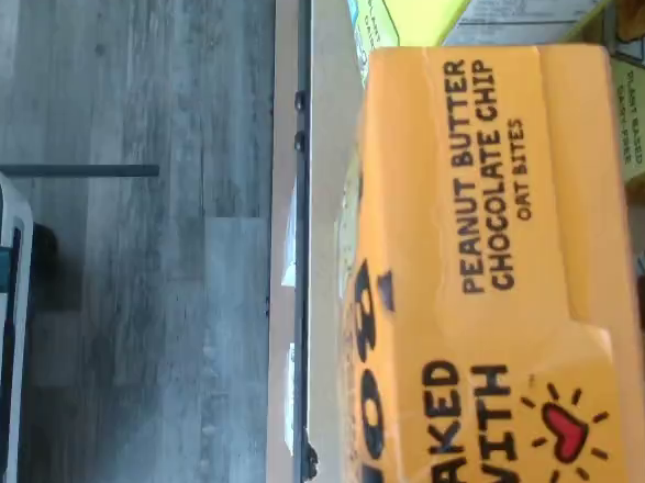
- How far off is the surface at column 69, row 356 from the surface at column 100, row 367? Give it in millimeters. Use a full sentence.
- As the crow flies, the surface at column 100, row 367 to the surface at column 69, row 356 is 46 mm.
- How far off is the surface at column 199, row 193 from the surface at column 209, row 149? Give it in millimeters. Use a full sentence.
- As the crow flies, the surface at column 209, row 149 to the surface at column 199, row 193 is 72 mm.
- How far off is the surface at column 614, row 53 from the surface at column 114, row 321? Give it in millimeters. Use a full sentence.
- As the crow flies, the surface at column 114, row 321 to the surface at column 614, row 53 is 829 mm.
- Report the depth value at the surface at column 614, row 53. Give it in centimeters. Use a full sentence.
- The surface at column 614, row 53 sits 27.5 cm from the camera.
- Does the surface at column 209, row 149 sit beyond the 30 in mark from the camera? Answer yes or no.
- Yes
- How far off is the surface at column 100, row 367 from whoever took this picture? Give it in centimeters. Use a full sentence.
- Along the camera's viewing axis, the surface at column 100, row 367 is 94.7 cm out.
